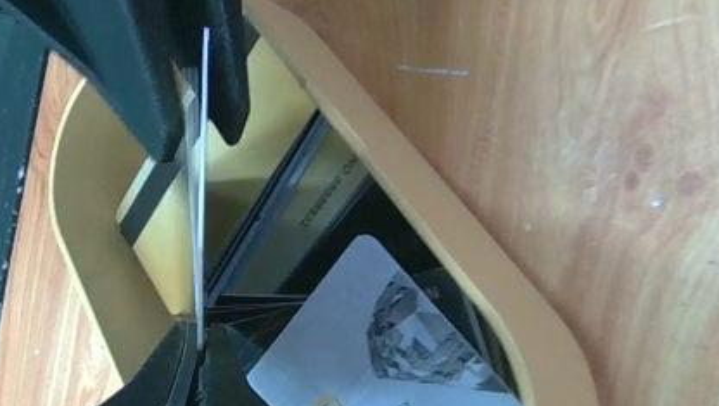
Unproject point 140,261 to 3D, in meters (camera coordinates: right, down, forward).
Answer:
(-0.073, 0.020, 0.241)

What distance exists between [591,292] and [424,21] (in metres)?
0.088

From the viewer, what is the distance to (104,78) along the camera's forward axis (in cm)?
16.0

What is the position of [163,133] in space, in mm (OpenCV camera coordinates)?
(-40, -14, 149)

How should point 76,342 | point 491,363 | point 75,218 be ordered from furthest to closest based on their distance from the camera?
point 76,342 → point 75,218 → point 491,363

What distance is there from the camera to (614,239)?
177mm

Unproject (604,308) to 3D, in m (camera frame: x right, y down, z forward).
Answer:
(0.053, 0.024, 0.176)

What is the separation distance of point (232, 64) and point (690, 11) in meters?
0.100

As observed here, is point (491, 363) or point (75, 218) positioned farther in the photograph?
point (75, 218)

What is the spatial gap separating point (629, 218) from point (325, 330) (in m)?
0.071

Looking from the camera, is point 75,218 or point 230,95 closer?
point 230,95

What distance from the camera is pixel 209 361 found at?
0.115 m

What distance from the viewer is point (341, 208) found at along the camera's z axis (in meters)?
0.200

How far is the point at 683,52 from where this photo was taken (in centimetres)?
17.6

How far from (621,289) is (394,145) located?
0.196 feet

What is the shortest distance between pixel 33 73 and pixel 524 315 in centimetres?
28.3

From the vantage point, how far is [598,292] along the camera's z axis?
6.97 inches

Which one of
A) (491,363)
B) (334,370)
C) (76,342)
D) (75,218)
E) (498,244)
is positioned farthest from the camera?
(76,342)

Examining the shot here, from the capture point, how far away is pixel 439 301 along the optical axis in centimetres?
15.2

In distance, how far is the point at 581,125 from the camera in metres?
0.187

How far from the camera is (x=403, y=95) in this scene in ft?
0.712

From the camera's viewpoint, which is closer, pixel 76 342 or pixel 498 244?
pixel 498 244
